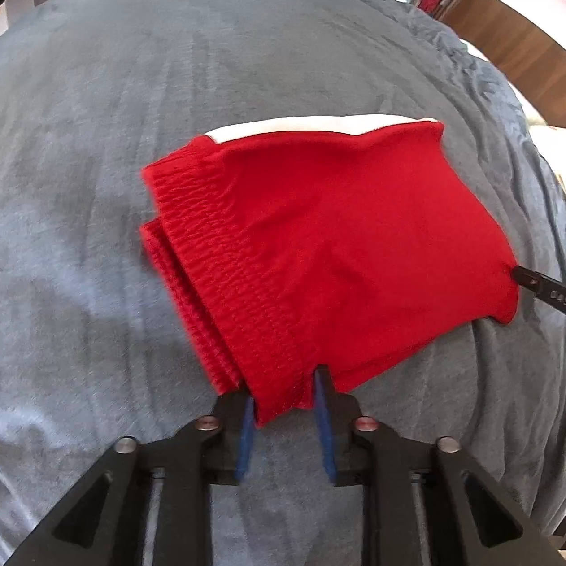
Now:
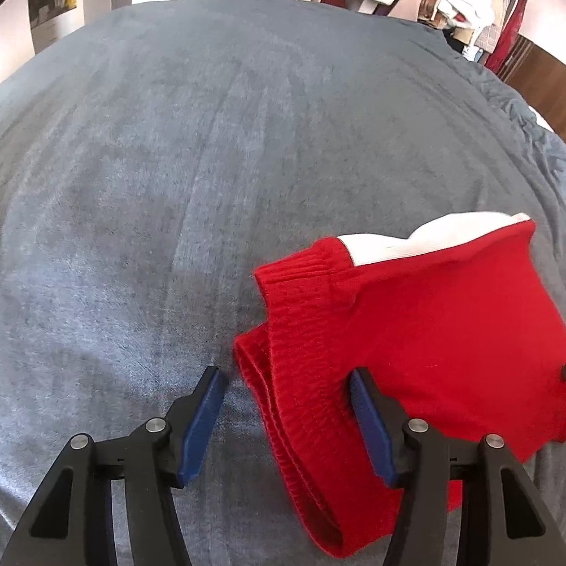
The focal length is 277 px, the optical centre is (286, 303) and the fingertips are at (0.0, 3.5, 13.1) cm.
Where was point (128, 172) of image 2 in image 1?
[57, 139]
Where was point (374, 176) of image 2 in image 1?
[264, 100]
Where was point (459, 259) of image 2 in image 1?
[352, 148]
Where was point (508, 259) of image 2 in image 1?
[415, 154]
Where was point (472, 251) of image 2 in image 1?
[368, 142]
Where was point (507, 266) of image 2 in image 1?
[416, 160]
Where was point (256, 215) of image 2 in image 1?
[158, 146]
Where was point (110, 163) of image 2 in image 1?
[42, 137]
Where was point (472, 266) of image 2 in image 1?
[371, 156]
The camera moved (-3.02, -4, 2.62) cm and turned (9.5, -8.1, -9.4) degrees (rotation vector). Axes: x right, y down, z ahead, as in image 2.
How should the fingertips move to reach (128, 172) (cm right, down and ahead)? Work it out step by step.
In image 1: (57, 139)
Lens distortion: too large to triangulate
Depth by eye: about 13.9 cm
Right of the camera: about -10.0 cm
Down from the camera: about -8.2 cm
Offset = (right, down, depth) - fingertips = (-10.0, -8.2, 13.9) - (0.0, 3.5, 13.1) = (-10.0, -11.7, 0.8) cm
Between the fingers? no
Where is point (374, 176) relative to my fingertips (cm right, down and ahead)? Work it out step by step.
In image 1: (264, 100)
Lens distortion: too large to triangulate
Depth by eye: about 17.9 cm
Right of the camera: about 6.4 cm
Down from the camera: about -9.3 cm
Offset = (right, down, depth) - fingertips = (6.4, -9.3, 17.9) - (0.0, 3.5, 13.1) = (6.4, -12.8, 4.8) cm
Between the fingers? no
